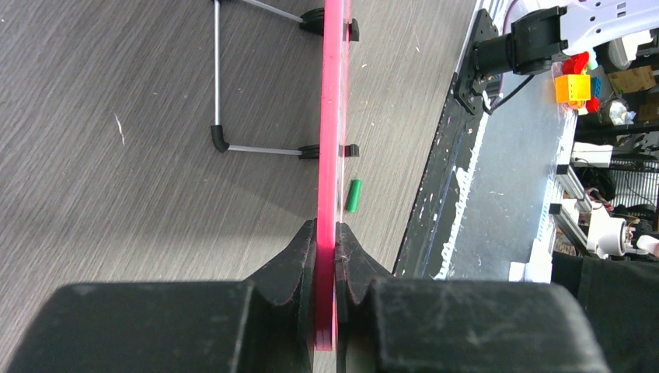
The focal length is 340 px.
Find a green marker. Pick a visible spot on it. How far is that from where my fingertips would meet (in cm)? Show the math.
Where the fingertips would meet: pixel (323, 229), depth ≈ 14.9 cm
Green marker: pixel (355, 186), depth ≈ 42.5 cm
Ahead = object depth - fingertip depth = 42.5 - 14.9 = 27.6 cm
Right of the fingertips ≈ 3.6 cm
Down from the fingertips ≈ -2.1 cm
Straight-line distance = √(ahead² + right² + down²) = √(27.6² + 3.6² + (-2.1)²) = 27.9 cm
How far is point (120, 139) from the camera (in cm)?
27.1
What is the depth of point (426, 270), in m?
0.528
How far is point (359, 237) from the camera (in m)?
0.439
